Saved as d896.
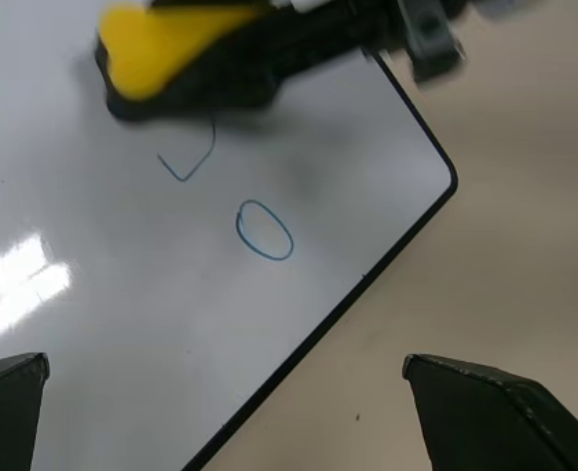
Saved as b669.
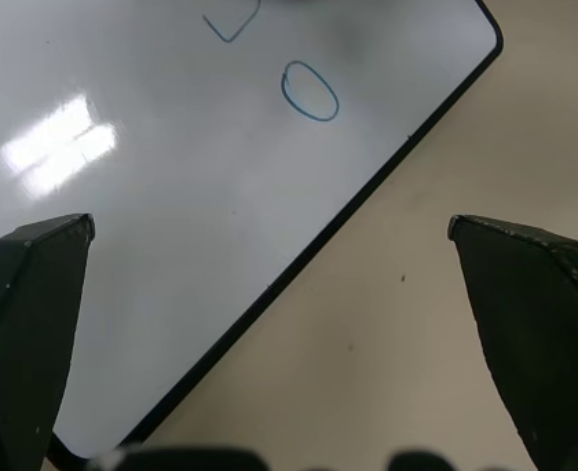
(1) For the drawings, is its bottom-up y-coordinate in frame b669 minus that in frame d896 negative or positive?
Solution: Positive
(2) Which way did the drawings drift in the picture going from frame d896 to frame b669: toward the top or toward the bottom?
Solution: Toward the top
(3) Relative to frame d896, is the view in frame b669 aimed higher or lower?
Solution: Lower
